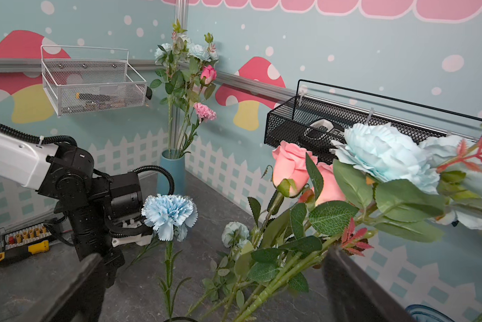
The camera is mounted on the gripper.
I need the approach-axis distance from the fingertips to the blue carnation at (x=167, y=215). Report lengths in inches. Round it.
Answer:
6 inches
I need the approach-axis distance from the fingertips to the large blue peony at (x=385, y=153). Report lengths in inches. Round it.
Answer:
4 inches
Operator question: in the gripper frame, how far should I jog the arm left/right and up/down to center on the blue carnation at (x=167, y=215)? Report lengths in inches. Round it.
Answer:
2 inches to the left and 5 inches down
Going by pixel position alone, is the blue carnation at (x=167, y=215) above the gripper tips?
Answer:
yes
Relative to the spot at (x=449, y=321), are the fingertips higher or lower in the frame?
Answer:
higher
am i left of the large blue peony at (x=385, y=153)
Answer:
yes
